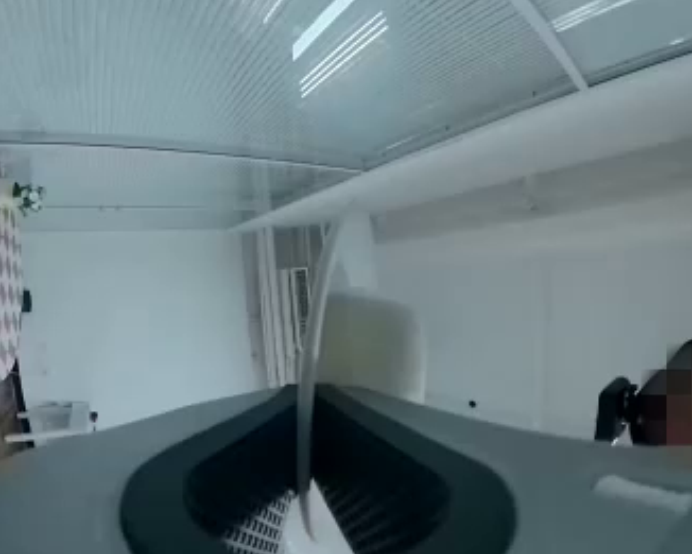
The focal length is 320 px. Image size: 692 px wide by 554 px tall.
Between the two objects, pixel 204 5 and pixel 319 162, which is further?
pixel 319 162

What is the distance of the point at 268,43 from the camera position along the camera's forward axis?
2.002 ft

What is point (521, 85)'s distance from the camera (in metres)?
0.922

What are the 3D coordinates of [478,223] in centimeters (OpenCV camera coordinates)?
(105.1, -40.0, 243.3)

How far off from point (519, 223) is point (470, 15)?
6.152 feet

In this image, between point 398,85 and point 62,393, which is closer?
point 398,85

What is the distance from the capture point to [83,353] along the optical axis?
103.17 inches

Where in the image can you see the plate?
(306,374)

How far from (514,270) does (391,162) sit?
132.0cm

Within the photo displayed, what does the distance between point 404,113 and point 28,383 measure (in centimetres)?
389.0

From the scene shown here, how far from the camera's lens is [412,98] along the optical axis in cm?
98.1

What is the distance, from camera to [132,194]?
1.596m

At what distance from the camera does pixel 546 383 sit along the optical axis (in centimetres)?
208.6

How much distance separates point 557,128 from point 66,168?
7.073ft

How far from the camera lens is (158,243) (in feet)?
10.180

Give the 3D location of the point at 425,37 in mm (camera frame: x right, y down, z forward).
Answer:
(210, -578, 648)

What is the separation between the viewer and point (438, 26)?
610mm

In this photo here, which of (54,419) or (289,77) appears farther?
(54,419)
